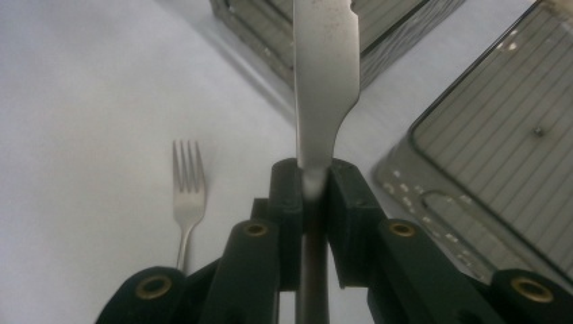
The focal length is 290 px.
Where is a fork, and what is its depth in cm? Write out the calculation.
Location: (188, 182)
Opposite edges: (173, 206), (204, 205)
Apparent size = √((204 - 173)² + (206 - 205)²) = 31 px
Real size ≈ 2.3 cm
Distance = focal length × real size / apparent size = 290 × 2.3 / 31 = 21.5 cm
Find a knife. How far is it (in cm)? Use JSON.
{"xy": [325, 81], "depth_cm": 9.4}
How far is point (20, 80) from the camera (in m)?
0.244
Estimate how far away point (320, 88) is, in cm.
9.5
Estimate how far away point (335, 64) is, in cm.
9.3
